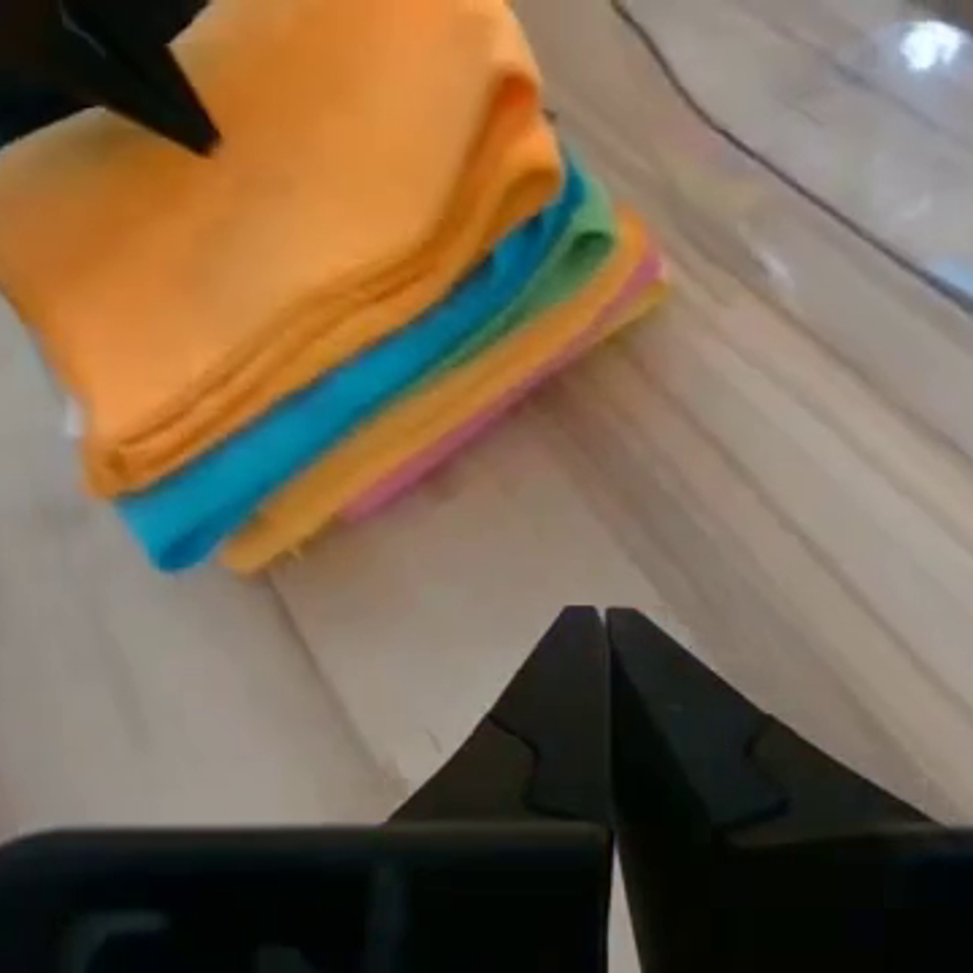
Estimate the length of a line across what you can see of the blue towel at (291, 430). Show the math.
Real size: about 17.5 cm
Edge pixels: (140, 544), (566, 224)
Apparent size = sqrt((566 - 140)^2 + (544 - 224)^2) = 533 px
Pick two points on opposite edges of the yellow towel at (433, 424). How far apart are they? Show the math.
Real size: about 18.5 cm
Edge pixels: (253, 572), (646, 250)
Apparent size = sqrt((646 - 253)^2 + (572 - 250)^2) = 508 px
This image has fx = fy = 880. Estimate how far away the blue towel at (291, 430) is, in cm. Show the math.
Depth = focal length * real size / apparent size = 880 * 17.5 / 533 = 28.9 cm
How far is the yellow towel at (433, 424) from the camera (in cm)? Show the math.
Depth = focal length * real size / apparent size = 880 * 18.5 / 508 = 32.0 cm
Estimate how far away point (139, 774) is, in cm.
32.6
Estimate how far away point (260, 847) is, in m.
0.035
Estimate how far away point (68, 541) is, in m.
0.380
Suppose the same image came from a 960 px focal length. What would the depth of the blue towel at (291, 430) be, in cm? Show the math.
Depth = focal length * real size / apparent size = 960 * 17.5 / 533 = 31.5 cm
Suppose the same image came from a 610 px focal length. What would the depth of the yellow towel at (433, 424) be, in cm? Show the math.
Depth = focal length * real size / apparent size = 610 * 18.5 / 508 = 22.2 cm
